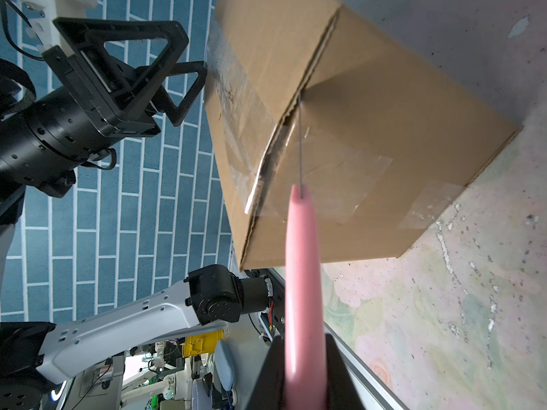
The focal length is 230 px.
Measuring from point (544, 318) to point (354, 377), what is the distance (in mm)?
199

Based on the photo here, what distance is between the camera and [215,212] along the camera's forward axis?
2.383 ft

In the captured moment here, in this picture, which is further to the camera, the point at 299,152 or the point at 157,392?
the point at 157,392

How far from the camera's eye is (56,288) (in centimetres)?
60.4

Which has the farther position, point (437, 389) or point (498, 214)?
point (437, 389)

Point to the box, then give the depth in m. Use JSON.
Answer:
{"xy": [376, 123], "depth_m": 0.108}

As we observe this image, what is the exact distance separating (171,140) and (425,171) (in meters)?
0.64

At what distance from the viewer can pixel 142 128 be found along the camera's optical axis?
0.791 feet

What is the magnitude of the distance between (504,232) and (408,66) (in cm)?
14.0

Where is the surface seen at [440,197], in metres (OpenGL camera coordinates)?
(0.131, 0.005, -0.167)

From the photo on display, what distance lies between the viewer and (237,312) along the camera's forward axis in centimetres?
39.2

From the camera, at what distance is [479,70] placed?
0.17 meters

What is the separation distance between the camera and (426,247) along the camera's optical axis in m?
0.20

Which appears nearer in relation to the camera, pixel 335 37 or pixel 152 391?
pixel 335 37

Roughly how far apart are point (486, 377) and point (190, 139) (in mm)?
698

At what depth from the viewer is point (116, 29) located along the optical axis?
0.603ft

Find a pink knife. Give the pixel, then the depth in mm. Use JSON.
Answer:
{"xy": [302, 266], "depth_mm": 68}

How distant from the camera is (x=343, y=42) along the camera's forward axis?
82mm

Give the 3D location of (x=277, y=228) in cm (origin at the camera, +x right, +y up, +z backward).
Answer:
(0.3, -1.3, -13.8)
